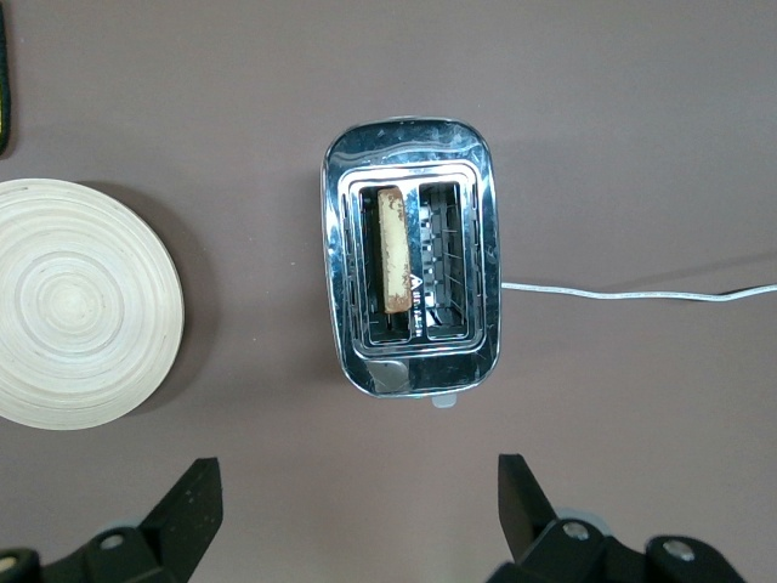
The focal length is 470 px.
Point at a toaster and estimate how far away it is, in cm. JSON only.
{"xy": [410, 255], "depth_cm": 40.5}
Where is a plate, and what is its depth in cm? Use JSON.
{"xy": [80, 304], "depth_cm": 58.1}
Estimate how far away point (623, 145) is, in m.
0.585
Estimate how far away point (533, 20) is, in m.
0.561
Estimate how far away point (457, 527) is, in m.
0.654
